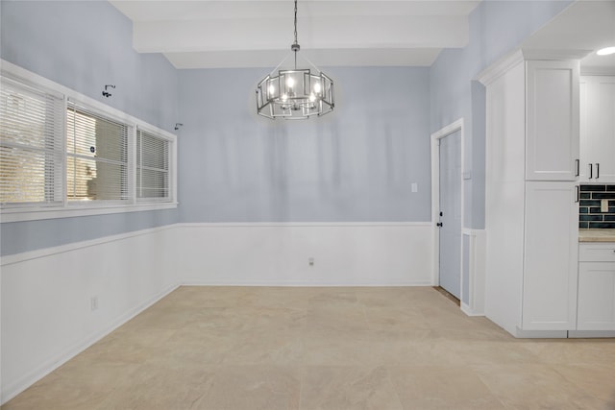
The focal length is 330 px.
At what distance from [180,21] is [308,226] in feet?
9.87

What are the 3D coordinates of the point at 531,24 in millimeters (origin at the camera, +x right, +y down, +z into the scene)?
(1743, -1404, 2586)

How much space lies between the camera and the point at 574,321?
293 cm

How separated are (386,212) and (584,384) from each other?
2.92 meters

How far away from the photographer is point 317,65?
4.80 metres

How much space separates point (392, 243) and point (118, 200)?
11.7 feet

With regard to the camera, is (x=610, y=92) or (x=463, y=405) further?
(x=610, y=92)

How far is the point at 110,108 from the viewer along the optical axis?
10.7ft

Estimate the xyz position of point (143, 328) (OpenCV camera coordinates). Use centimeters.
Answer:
(-161, 122, 327)

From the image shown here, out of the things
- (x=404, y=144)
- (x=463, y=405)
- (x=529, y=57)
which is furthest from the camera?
(x=404, y=144)

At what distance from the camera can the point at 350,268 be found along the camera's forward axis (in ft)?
16.0

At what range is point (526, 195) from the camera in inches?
114

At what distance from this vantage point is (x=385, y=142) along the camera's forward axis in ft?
15.9

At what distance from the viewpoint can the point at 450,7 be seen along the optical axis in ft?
11.3

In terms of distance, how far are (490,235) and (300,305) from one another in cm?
222

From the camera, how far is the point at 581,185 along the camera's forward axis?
3.66m

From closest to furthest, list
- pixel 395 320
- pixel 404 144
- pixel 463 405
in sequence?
pixel 463 405
pixel 395 320
pixel 404 144

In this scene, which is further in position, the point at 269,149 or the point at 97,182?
the point at 269,149

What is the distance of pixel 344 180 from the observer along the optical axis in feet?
16.0

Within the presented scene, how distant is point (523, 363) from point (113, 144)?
4188 mm

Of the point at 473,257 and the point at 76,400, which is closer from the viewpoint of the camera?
the point at 76,400

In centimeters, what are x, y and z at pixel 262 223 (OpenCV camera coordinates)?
(-66, 27, 493)

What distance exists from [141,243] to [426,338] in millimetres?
3194
